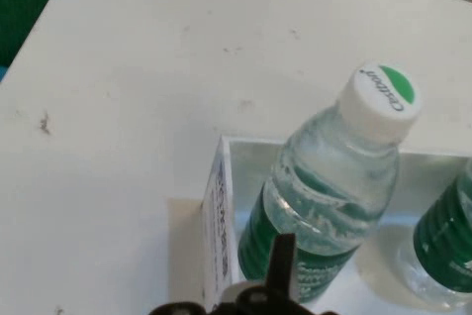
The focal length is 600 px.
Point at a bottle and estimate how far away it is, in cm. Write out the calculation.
Pixel: (329, 187)
Edge pixels: (280, 152), (386, 205)
Size in the image = sqrt((386 - 280)**2 + (205 - 152)**2) = 119 px
Actual size ~ 5.5 cm
Distance from the camera = focal length * actual size / size in the image = 600 * 5.5 / 119 = 27.7 cm
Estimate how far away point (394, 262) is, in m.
0.417
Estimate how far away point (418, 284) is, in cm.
39.5
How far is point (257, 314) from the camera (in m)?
0.124
